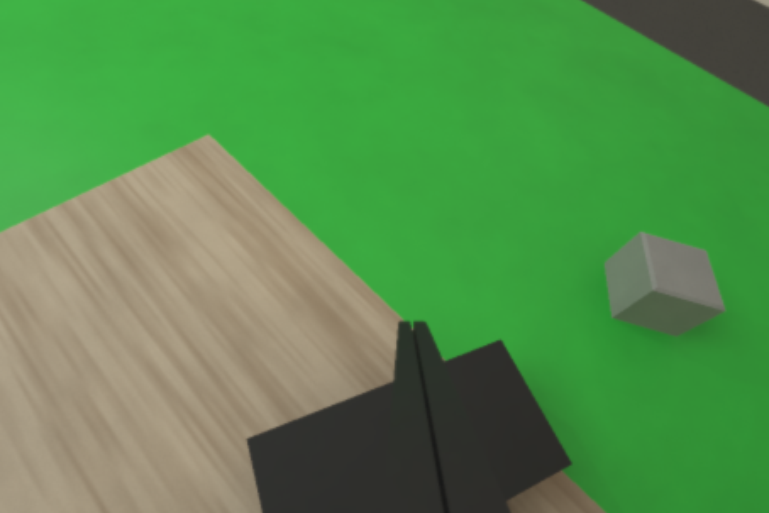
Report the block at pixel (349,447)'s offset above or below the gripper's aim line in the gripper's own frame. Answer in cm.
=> down 5.9
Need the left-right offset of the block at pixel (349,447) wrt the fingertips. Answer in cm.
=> left 1.6
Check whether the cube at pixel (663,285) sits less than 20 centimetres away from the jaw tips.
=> Yes.
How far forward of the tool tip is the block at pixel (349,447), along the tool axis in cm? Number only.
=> 1.5
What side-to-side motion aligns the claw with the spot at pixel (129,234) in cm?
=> left 12.2
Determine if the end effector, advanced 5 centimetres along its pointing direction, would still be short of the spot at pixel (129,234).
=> Yes.
